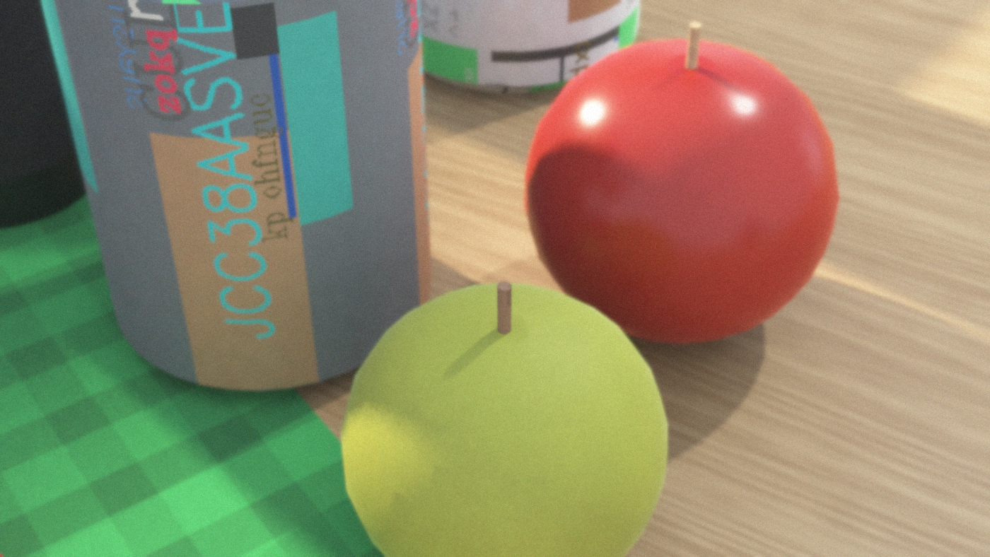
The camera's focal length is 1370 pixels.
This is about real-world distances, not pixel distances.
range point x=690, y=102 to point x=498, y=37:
12.0 centimetres
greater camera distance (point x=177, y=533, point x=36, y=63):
point x=36, y=63
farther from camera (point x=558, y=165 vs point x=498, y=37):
point x=498, y=37
